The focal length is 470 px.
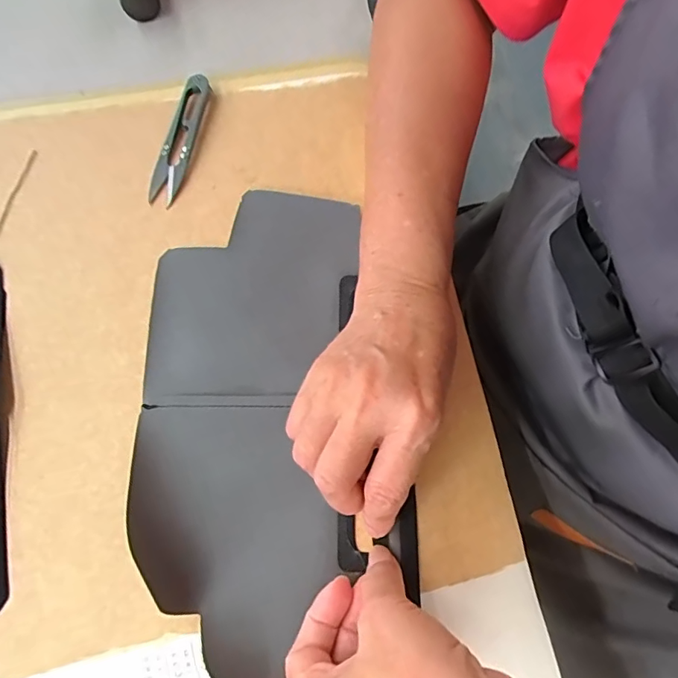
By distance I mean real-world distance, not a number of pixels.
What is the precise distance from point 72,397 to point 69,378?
0.012m

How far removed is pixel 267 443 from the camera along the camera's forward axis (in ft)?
0.916

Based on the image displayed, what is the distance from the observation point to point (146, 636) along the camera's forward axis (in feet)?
0.822

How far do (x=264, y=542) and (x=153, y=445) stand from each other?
86mm

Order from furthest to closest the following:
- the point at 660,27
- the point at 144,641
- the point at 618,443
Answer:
the point at 618,443, the point at 144,641, the point at 660,27

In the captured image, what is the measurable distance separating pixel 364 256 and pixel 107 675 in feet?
0.877

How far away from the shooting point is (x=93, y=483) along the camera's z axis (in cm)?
27.4

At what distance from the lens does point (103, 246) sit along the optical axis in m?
0.317

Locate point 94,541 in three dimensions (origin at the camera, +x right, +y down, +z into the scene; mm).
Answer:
(-140, 116, 266)

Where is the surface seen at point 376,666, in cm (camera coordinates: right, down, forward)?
(1.4, 12.1, 17.1)

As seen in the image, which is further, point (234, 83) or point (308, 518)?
point (234, 83)

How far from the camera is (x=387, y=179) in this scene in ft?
0.922

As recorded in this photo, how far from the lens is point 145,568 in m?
0.256

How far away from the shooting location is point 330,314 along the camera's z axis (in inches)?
12.02

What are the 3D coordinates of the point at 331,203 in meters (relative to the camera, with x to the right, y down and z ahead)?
(-0.005, -0.094, 0.324)

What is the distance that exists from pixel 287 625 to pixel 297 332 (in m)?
0.166

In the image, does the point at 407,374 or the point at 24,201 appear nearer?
the point at 407,374

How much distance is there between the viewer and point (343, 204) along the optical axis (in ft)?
1.059

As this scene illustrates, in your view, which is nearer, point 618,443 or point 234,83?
point 618,443

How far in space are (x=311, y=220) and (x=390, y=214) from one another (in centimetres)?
6.7

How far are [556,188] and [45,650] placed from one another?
0.429 metres

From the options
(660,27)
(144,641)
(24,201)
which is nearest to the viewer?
(660,27)

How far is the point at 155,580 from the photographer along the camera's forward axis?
0.255 m
